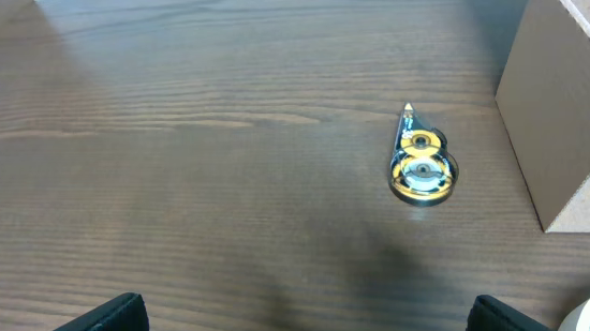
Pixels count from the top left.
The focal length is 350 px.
(1) Should a planner that only sees the left half of the picture be able to grasp the black correction-tape dispenser located at [424, 168]?
Solution: No
(2) Which half of the photo could be discarded by mistake without losing the black correction-tape dispenser located at [424, 168], right or left?
Solution: Left
